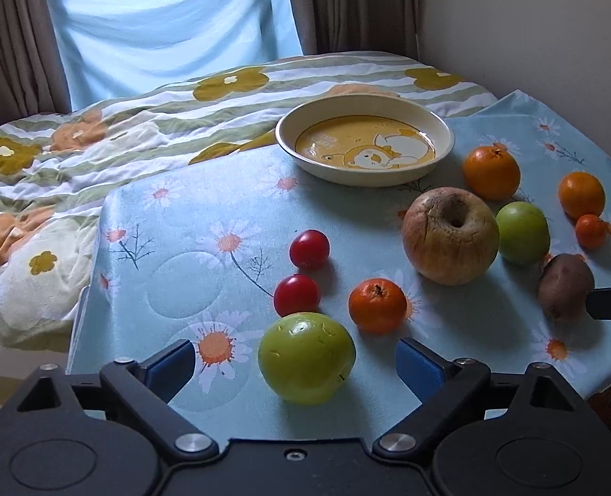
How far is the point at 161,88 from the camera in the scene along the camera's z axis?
1132 millimetres

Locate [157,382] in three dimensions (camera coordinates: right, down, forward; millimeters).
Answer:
(-52, 47, 107)

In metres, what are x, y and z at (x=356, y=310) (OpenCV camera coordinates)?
(0.033, 0.040, 0.220)

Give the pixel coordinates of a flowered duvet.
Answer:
(69, 152)

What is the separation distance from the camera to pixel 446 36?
1184 mm

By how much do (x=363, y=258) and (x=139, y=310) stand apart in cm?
18.9

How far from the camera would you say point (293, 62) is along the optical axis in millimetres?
1181

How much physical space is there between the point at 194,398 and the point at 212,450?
0.167 metres

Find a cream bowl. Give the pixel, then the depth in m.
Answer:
(366, 141), 0.398 m

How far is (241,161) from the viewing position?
0.400m

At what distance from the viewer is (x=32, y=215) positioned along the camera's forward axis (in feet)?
2.352

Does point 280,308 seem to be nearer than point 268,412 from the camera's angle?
No

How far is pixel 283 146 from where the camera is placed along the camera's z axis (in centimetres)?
34.2

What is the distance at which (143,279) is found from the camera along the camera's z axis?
0.281 metres

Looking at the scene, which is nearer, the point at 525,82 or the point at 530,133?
the point at 530,133

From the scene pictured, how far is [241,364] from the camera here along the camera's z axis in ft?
0.724

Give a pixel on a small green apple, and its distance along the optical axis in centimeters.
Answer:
[307, 363], 17.3 centimeters

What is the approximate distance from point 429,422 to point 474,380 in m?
0.026

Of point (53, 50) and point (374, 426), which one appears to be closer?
point (374, 426)

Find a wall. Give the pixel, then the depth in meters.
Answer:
(533,13), 0.720 meters

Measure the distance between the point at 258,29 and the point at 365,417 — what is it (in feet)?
5.542
